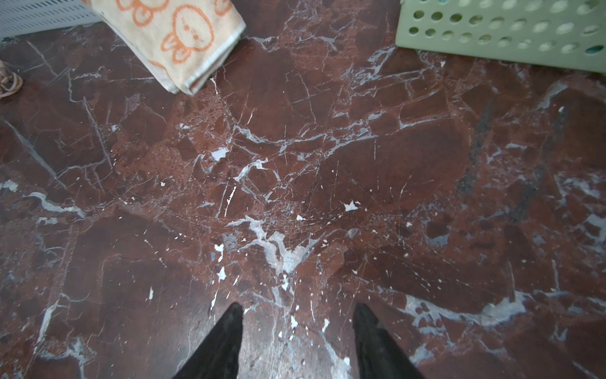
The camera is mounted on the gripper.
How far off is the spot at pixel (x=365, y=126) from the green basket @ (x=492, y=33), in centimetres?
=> 11.9 cm
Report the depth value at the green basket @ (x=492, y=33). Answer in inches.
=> 7.1 in
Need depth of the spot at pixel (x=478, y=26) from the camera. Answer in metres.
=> 0.177 m
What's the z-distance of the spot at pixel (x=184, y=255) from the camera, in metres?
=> 0.228 m
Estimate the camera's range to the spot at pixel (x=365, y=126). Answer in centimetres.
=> 21.9 cm
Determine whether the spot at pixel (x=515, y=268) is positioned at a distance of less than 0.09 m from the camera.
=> Nope
